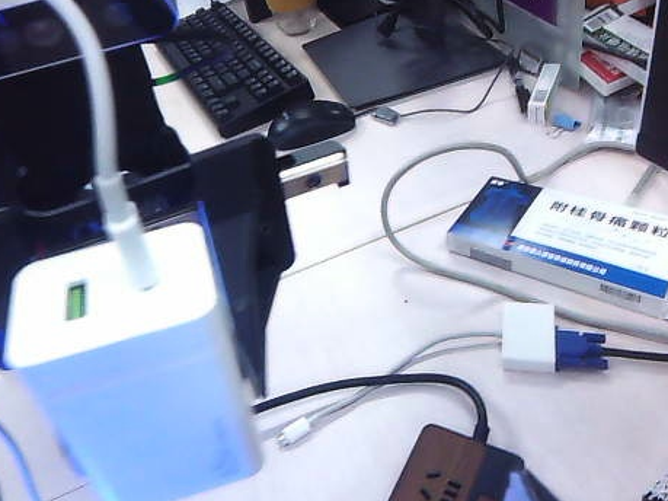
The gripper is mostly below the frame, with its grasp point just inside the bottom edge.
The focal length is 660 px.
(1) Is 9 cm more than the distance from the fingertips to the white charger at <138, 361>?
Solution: yes
